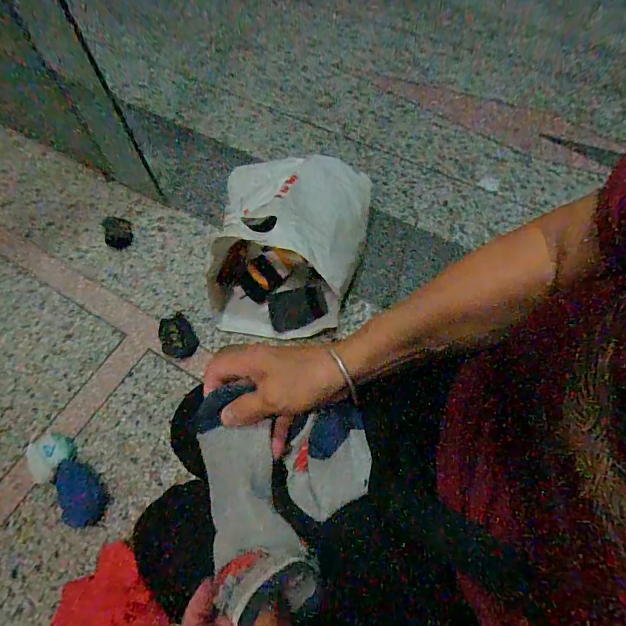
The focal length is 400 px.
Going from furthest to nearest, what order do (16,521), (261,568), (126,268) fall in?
(126,268) > (16,521) > (261,568)

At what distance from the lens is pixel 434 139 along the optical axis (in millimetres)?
1169

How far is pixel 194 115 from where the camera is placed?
1259mm

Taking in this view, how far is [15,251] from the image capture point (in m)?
1.079

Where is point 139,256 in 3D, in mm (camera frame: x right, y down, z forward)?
(-453, -148, 1060)

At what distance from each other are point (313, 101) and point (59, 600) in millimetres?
1343

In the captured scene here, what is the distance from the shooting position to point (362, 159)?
1173 mm

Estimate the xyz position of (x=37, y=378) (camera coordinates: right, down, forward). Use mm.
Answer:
(-630, 150, 908)

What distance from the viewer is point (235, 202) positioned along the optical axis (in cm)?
101.3

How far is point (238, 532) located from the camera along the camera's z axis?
331 millimetres

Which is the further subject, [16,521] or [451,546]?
[16,521]

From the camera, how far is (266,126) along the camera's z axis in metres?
1.203

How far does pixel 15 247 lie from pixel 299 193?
2.612ft

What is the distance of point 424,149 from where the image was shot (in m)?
1.155

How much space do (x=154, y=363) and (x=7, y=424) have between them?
33.0 cm

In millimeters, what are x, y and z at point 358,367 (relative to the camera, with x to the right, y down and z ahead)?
(38, 47, 338)

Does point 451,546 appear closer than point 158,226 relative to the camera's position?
Yes

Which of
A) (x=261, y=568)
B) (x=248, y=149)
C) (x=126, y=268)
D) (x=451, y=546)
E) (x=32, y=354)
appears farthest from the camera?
(x=248, y=149)

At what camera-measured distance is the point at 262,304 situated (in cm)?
96.9

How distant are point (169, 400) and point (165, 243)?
1.421 feet

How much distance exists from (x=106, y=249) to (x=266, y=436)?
0.902 meters

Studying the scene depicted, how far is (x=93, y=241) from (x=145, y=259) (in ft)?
0.536

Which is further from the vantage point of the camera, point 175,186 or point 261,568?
point 175,186
